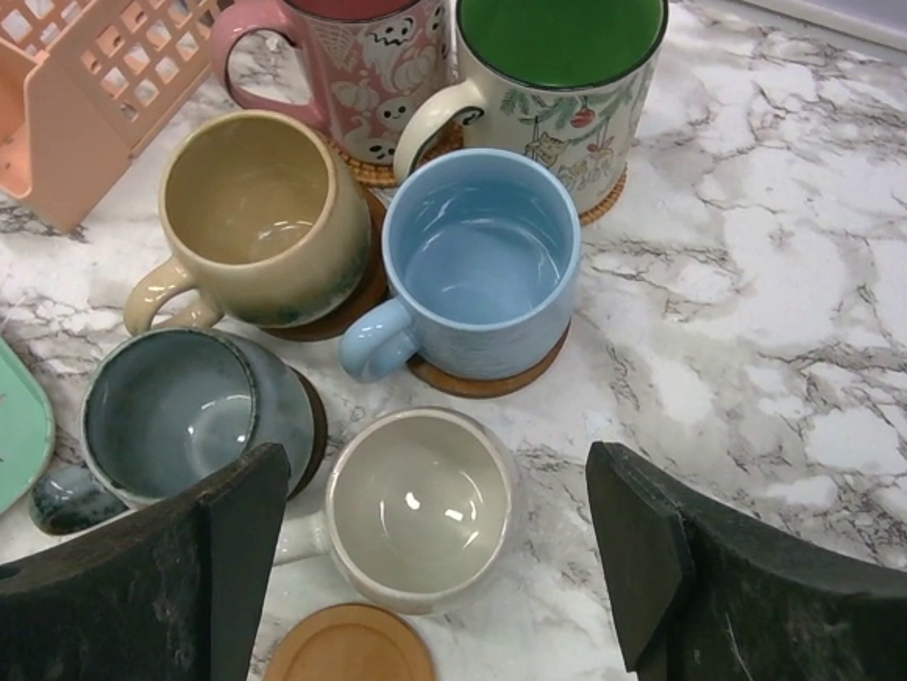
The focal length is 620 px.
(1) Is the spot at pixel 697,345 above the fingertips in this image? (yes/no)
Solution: Yes.
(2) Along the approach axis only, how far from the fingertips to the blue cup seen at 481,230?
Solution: 21.0 centimetres.
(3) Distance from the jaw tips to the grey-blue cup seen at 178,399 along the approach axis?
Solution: 12.0 centimetres.
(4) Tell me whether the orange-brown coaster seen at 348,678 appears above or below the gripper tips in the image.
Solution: Below.
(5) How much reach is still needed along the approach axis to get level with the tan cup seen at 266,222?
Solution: 22.1 centimetres.
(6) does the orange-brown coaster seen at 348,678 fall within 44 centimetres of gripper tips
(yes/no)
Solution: Yes.
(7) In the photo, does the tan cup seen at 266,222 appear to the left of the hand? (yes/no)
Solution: Yes.
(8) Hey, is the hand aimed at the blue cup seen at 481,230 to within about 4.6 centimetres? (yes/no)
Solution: No.
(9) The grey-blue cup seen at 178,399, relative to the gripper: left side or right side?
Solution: Left.
